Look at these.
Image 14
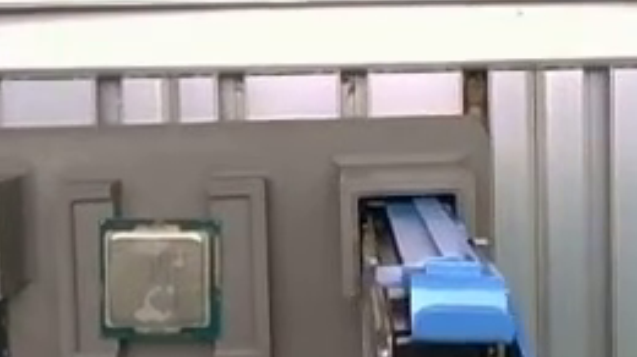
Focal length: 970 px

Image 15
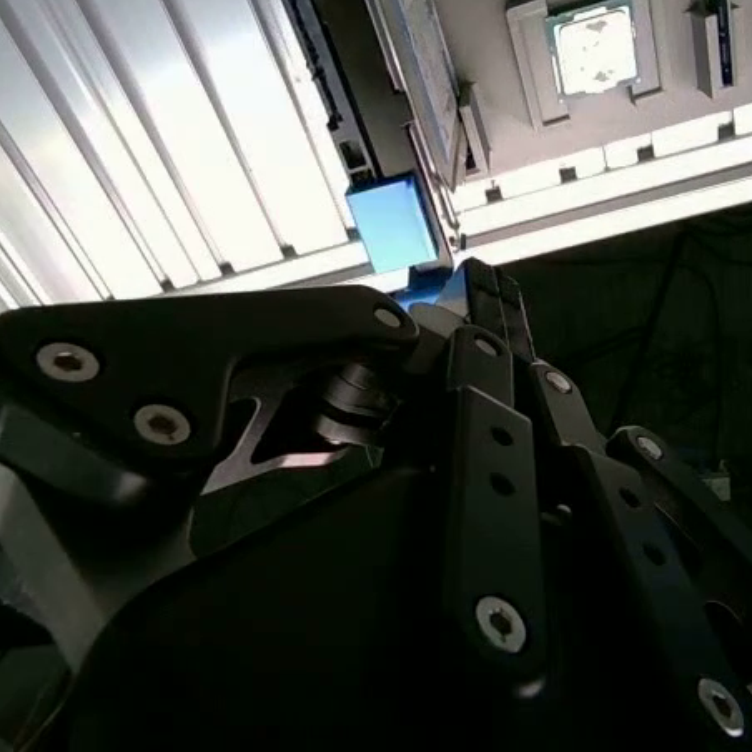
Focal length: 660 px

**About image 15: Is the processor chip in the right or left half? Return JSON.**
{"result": "right"}

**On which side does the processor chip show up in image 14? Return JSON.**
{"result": "left"}

